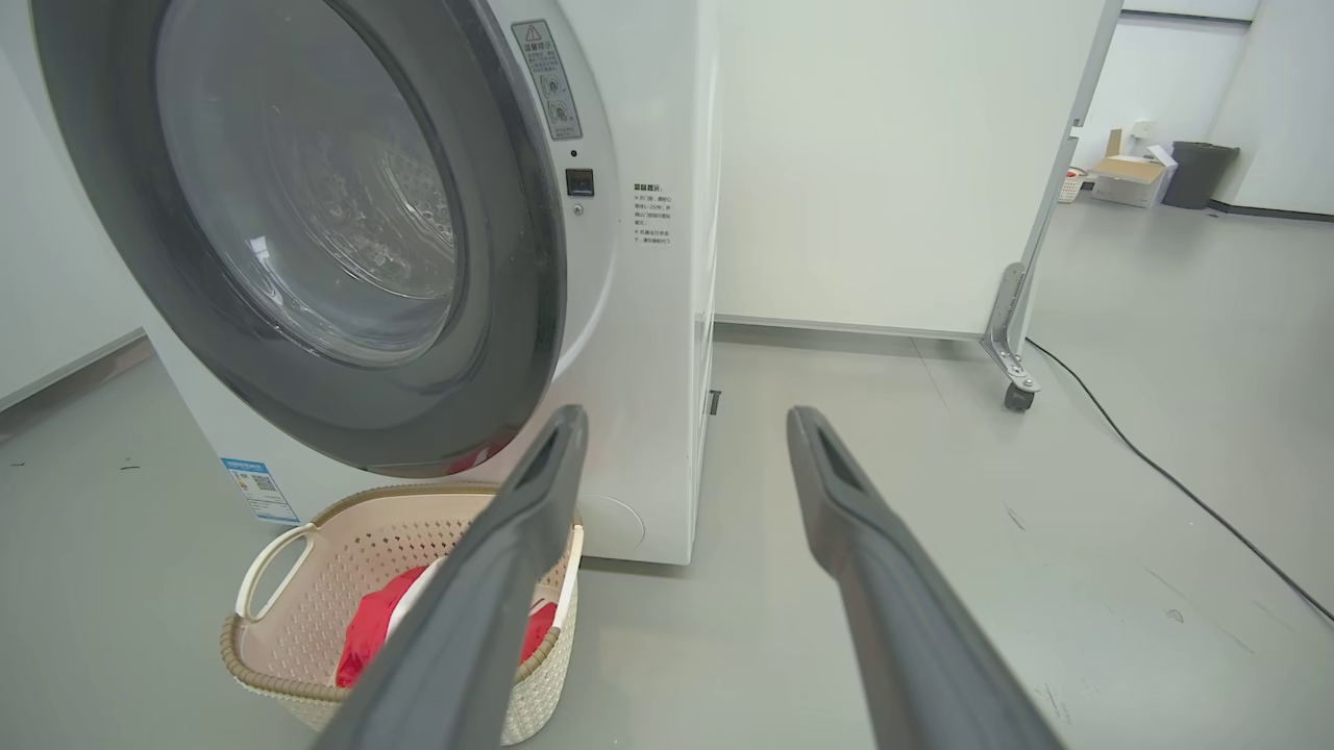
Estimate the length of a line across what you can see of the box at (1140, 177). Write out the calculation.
Actual size ≈ 30.2 cm
Edge pixels: (1100, 161), (1166, 188)
Apparent size = √((1166 - 1100)² + (188 - 161)²) = 71 px
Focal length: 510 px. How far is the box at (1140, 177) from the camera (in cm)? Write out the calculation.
Depth = focal length · actual size / apparent size = 510 · 30.2 / 71 = 216.9 cm
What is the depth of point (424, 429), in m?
0.411
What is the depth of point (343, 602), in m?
0.499
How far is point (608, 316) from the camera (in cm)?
41.2
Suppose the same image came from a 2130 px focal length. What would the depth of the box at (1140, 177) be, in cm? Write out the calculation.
Depth = focal length · actual size / apparent size = 2130 · 30.2 / 71 = 906.0 cm
